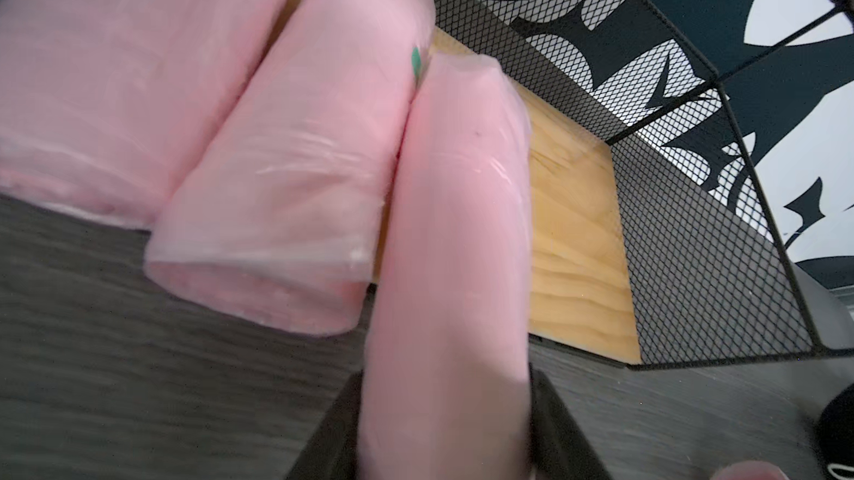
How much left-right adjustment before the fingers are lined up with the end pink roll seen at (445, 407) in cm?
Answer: 0.1 cm to the right
